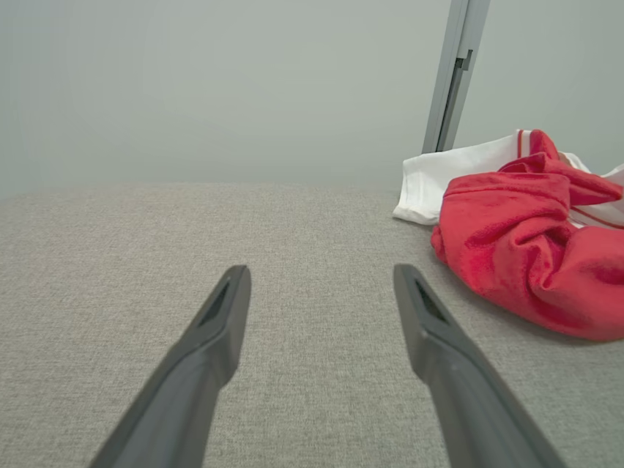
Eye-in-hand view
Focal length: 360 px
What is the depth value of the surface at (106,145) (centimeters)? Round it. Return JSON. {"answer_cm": 69}
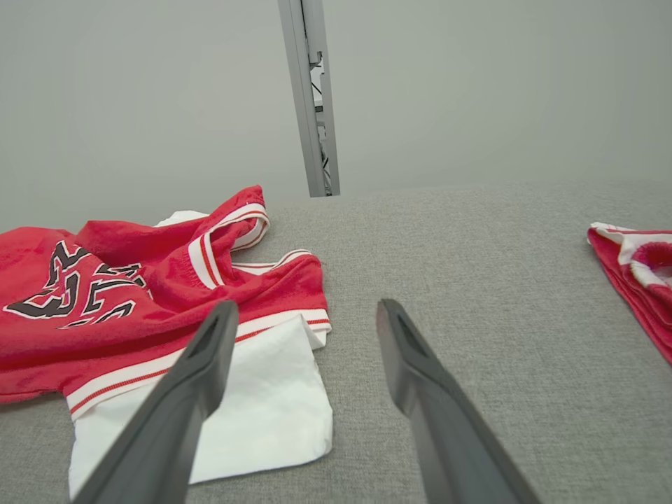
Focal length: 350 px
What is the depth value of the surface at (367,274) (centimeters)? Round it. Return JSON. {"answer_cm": 27}
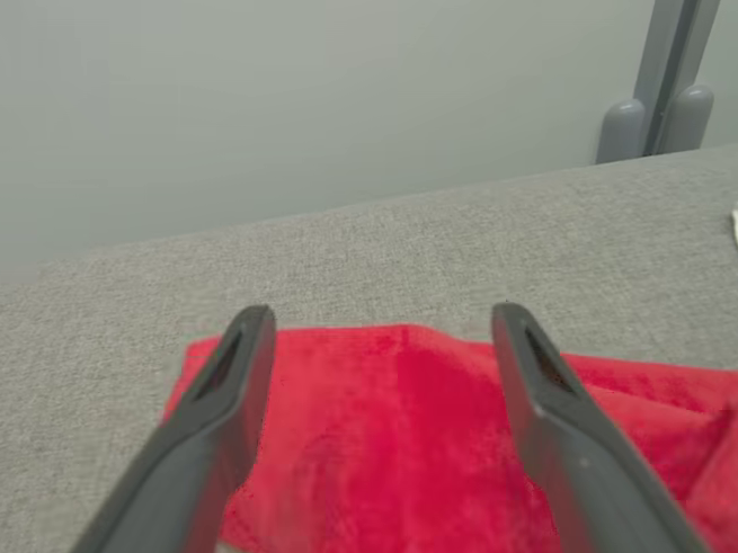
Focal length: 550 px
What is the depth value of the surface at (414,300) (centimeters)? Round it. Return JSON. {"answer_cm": 19}
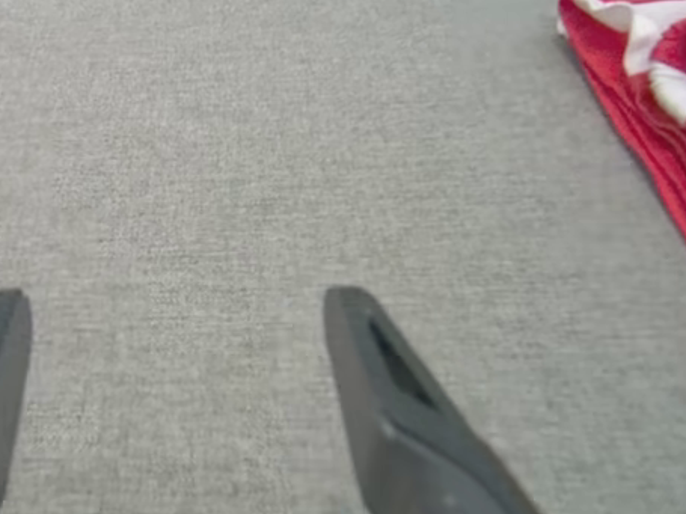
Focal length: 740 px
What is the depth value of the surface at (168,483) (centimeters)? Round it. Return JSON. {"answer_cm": 14}
